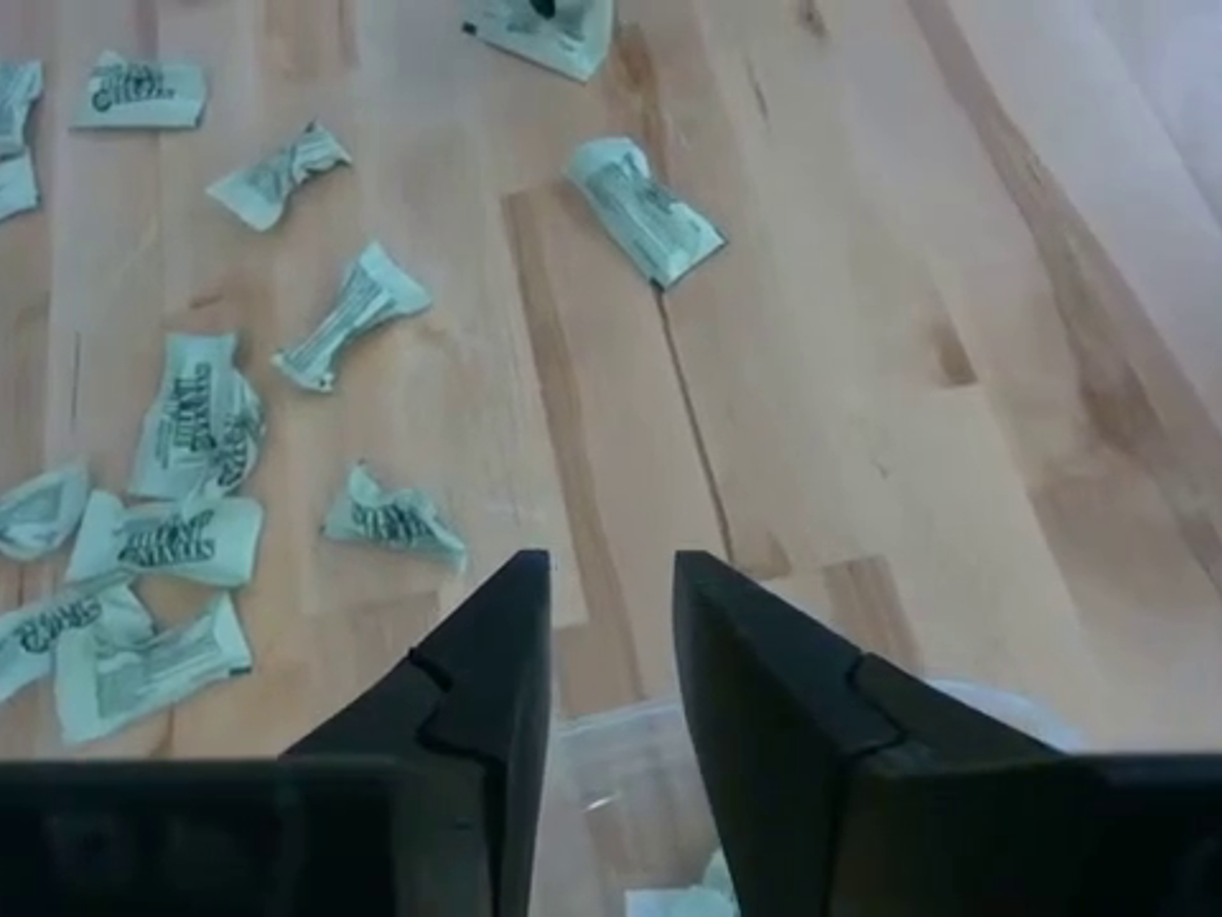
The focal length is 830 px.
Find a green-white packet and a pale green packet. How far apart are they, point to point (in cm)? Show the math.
Green-white packet: pixel (665, 233), depth ≈ 28.0 cm
Pale green packet: pixel (253, 192), depth ≈ 30.2 cm
Offset across the image ≈ 14.9 cm
Depth offset = 30.2 − 28.0 = 2.2 cm
Total distance = √(offset across the image² + depth offset²) = √(14.9² + 2.2²) = 15.1 cm
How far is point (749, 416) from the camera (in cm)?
25.7
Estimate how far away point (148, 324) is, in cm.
30.2
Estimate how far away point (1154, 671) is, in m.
0.217
